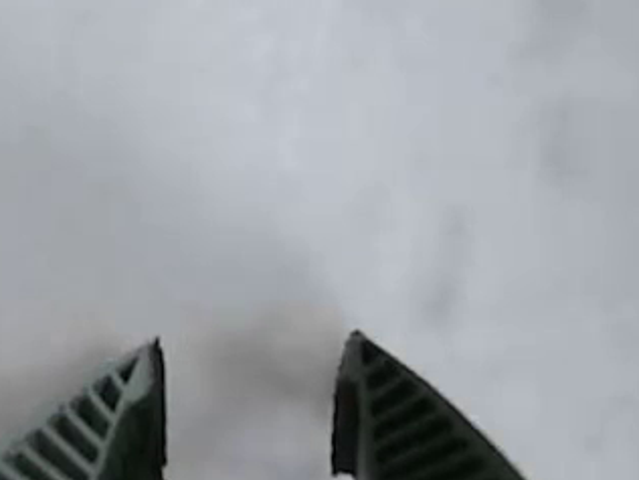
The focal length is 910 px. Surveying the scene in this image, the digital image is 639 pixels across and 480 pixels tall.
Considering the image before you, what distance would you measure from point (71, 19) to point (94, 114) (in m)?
0.014

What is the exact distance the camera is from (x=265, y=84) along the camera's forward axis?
5.05 inches

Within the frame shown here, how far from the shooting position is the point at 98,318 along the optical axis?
5.04 inches

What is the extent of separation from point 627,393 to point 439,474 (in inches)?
2.03

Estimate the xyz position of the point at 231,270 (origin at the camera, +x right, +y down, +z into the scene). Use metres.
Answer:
(-0.012, 0.004, 0.130)

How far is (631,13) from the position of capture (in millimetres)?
133

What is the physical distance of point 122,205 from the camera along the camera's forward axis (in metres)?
0.127

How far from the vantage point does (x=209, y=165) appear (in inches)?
5.05

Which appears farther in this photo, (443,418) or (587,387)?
(587,387)

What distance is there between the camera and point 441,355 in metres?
0.134

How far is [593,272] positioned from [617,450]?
2.6 cm

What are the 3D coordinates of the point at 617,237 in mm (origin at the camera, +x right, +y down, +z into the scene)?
(42, 0, 135)

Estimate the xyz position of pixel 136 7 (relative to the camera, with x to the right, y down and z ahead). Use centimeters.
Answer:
(-2.6, -3.3, 12.5)

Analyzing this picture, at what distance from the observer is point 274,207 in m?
0.130

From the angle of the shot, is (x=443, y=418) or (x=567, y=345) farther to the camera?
(x=567, y=345)

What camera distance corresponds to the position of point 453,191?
0.434ft

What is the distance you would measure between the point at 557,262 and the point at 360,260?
28 millimetres

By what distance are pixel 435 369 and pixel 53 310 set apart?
55 millimetres

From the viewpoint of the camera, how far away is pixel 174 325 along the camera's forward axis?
129 mm

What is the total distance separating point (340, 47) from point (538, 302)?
0.150 feet
